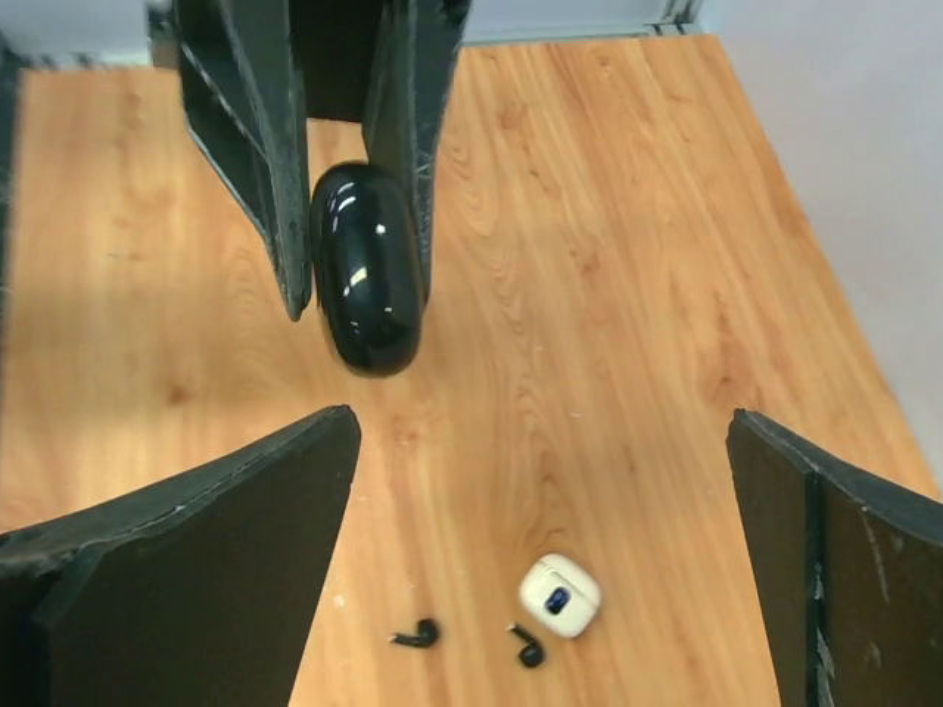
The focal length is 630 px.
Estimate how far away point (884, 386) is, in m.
0.577
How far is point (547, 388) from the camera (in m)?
0.525
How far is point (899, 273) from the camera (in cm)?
54.6
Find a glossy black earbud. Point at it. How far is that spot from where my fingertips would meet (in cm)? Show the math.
Where the fingertips would meet: at (539, 426), depth ≈ 14.9 cm
Glossy black earbud: at (366, 249), depth ≈ 14.5 cm
Forward = object depth − fingertip depth = 14.5 − 14.9 = -0.4 cm
Right of the fingertips ≈ -4.0 cm
Down from the fingertips ≈ -4.1 cm
Total distance = √(forward² + right² + down²) = √((-0.4)² + (-4.0)² + (-4.1)²) = 5.7 cm
